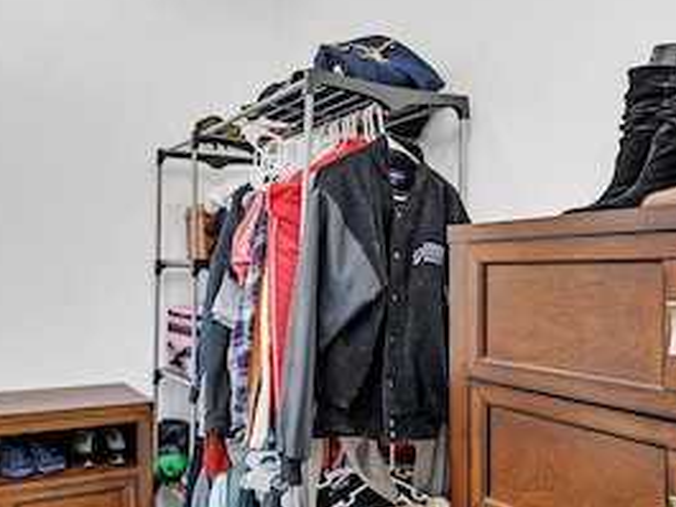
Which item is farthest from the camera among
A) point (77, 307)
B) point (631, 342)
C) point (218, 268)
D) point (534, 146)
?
point (77, 307)

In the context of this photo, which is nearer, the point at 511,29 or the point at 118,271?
the point at 511,29

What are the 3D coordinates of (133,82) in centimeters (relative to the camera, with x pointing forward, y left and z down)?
(264, 78, -64)

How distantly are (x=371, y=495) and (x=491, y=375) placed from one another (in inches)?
38.9

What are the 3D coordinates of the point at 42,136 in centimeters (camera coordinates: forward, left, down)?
(246, 106, -41)

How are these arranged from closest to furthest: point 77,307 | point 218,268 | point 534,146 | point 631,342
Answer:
point 631,342 → point 534,146 → point 218,268 → point 77,307

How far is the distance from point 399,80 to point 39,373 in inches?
63.5

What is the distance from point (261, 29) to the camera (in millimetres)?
2926

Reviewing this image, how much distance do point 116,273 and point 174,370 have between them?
1.39 ft

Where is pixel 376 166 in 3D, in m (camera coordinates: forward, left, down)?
(1.71, -0.09, -0.21)

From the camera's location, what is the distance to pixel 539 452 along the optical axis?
94 cm

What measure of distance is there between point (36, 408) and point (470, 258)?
5.25 ft

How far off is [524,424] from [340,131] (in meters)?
1.33

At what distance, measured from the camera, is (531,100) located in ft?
5.54

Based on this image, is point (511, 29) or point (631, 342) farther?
point (511, 29)

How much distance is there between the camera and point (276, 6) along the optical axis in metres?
2.95

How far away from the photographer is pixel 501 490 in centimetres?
99

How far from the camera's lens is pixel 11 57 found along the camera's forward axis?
95.2 inches

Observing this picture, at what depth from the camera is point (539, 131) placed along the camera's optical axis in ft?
5.46

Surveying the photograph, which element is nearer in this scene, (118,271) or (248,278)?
(248,278)

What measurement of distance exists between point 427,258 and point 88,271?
1.42 meters

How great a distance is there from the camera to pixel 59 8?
2517 mm

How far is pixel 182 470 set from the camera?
97.8 inches
